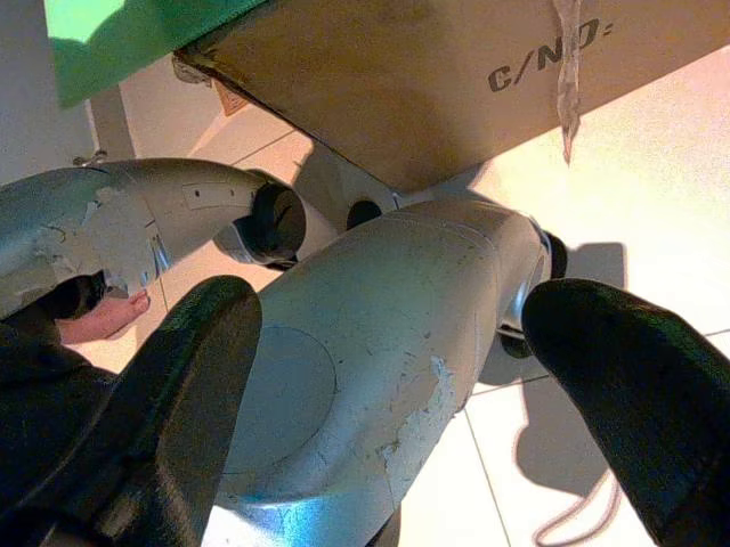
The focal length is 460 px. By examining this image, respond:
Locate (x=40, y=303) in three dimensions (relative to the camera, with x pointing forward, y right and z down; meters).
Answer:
(0.273, -0.192, 0.019)

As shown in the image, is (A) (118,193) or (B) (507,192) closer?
(A) (118,193)

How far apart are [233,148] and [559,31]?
0.591 metres

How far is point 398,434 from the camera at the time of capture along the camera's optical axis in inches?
5.15

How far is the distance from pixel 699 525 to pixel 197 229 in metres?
0.376

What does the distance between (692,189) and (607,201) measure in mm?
93

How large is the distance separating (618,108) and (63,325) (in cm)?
65.0

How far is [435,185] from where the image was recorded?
676 millimetres

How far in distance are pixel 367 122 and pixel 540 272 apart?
0.225m

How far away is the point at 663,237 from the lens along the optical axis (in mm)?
567

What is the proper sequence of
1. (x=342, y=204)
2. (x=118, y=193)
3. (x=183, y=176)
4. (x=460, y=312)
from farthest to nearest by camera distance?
1. (x=342, y=204)
2. (x=183, y=176)
3. (x=118, y=193)
4. (x=460, y=312)

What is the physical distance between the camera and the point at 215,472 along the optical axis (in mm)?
80

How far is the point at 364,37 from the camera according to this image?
0.327 meters

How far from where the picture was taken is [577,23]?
0.389 meters

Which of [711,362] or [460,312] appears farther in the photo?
[460,312]

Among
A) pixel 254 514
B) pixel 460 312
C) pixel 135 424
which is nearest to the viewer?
pixel 135 424

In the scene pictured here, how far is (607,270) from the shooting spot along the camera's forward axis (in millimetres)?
586

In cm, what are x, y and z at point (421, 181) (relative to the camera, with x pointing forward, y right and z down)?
(65.1, 7.9, -12.5)

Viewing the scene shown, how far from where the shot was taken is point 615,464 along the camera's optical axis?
80 millimetres

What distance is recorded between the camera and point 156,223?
337mm

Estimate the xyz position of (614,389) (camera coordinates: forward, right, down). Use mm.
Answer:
(78, 42, 20)

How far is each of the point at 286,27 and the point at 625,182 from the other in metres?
0.480

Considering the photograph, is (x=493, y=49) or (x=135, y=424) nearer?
(x=135, y=424)
